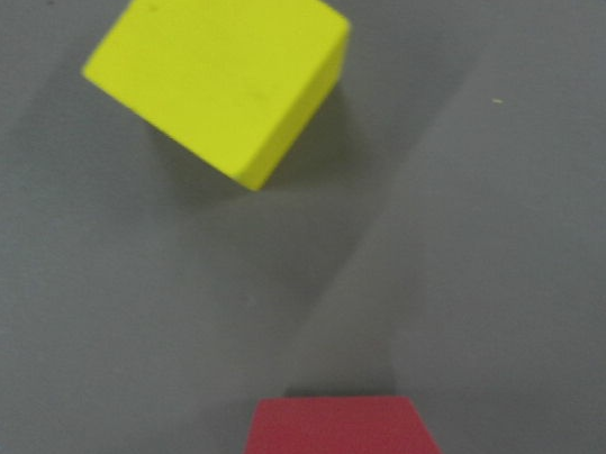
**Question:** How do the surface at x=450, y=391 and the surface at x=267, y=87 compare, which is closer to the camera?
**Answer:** surface at x=267, y=87

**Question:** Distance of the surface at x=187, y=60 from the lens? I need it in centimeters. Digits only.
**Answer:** 13.0

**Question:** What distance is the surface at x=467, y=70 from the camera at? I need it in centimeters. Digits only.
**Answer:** 18.0

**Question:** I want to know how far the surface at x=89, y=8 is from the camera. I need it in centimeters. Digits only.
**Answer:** 18.0

